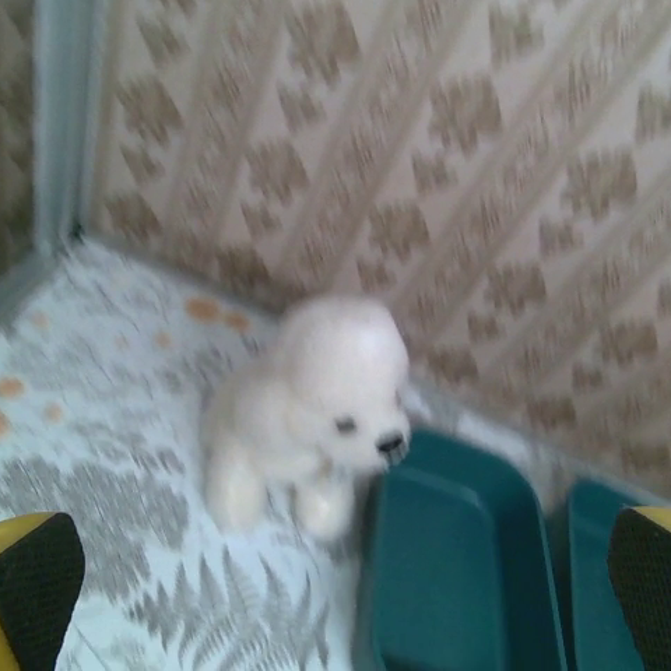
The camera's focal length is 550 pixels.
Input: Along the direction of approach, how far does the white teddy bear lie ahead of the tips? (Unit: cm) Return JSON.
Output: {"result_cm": 23.5}
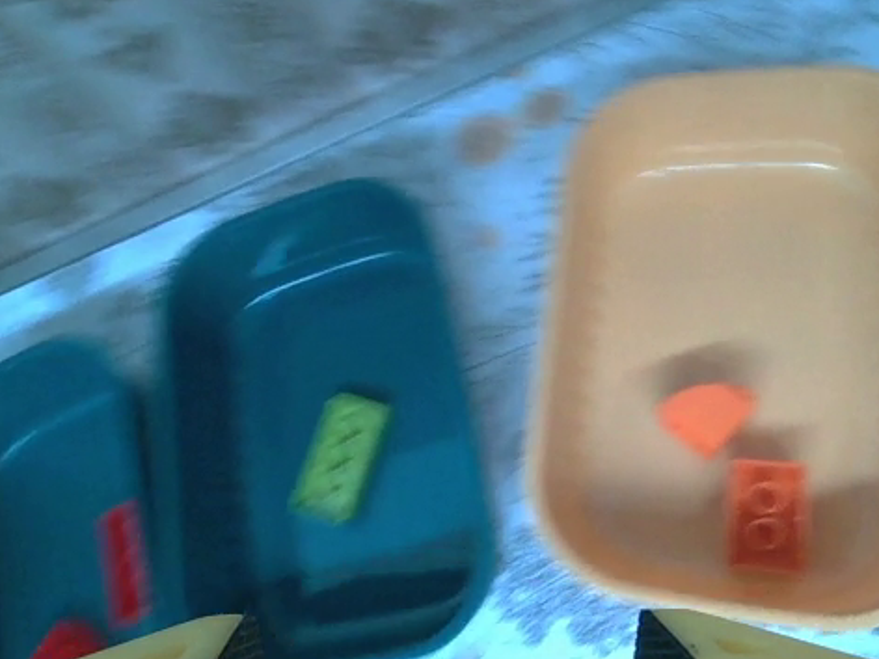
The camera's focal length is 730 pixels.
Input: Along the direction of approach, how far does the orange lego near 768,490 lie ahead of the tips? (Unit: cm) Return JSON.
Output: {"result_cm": 19.7}
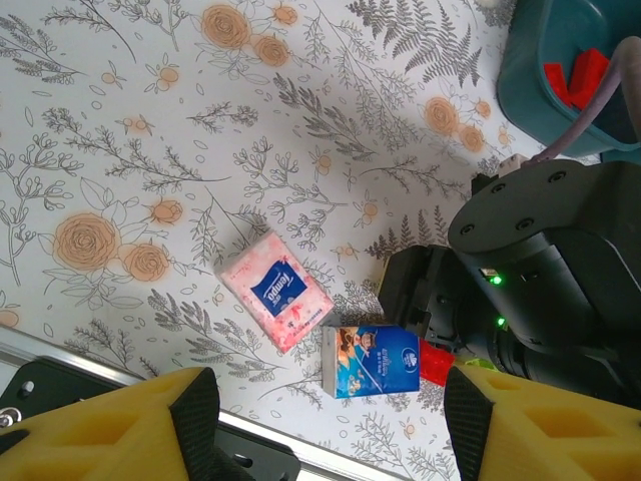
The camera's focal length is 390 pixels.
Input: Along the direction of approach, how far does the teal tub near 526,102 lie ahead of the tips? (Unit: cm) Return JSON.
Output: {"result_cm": 33.3}
